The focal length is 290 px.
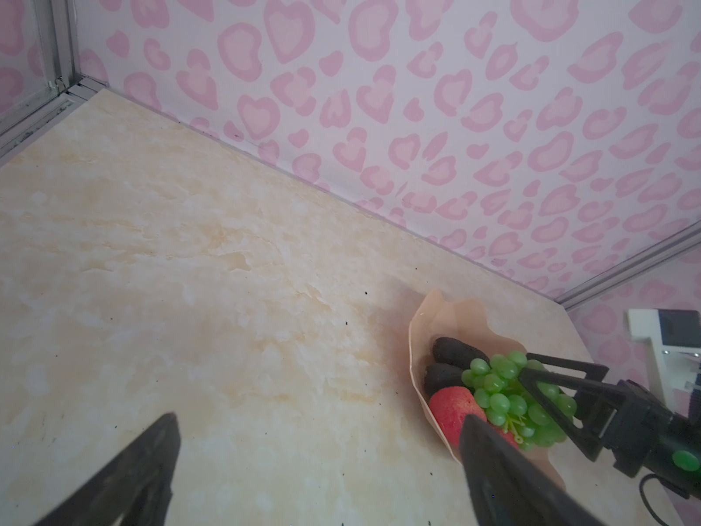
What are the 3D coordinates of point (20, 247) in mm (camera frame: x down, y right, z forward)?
(-14, -319, 251)

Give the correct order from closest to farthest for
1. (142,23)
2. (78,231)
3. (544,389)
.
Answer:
(78,231) → (544,389) → (142,23)

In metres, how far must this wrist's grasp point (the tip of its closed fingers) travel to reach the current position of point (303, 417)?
0.247

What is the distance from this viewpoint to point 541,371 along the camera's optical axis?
33.9 cm

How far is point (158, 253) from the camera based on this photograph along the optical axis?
32.3cm

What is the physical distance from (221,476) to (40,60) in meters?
0.589

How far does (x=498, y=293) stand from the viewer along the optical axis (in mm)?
709

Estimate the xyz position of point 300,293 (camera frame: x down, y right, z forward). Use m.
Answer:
(0.040, -0.072, 0.403)

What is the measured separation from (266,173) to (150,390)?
36.8 centimetres

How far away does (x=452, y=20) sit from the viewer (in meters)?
0.431

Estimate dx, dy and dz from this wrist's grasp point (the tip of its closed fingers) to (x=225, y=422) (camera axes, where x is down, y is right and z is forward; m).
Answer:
(0.092, -0.109, 0.176)

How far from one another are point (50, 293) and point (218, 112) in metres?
0.371

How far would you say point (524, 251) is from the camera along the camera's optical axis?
761mm

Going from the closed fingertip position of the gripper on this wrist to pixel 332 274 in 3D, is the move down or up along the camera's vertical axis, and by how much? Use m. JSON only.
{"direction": "up", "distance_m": 0.034}

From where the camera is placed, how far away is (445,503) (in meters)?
0.350

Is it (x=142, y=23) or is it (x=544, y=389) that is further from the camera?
(x=142, y=23)

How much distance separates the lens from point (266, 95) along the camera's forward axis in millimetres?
477

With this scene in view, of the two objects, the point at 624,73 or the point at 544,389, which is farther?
the point at 624,73

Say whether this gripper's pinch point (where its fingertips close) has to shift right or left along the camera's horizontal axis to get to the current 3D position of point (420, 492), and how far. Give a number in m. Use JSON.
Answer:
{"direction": "right", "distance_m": 0.087}

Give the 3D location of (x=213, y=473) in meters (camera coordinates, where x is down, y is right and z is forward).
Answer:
(0.171, -0.120, 0.244)

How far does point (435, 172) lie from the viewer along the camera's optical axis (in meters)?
0.598

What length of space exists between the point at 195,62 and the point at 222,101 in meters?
0.063

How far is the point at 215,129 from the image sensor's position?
1.674 feet

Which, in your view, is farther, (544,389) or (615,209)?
(615,209)

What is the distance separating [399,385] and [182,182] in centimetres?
40.4

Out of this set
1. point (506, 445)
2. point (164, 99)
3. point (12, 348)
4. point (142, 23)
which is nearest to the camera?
point (506, 445)

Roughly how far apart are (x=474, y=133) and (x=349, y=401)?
0.470m
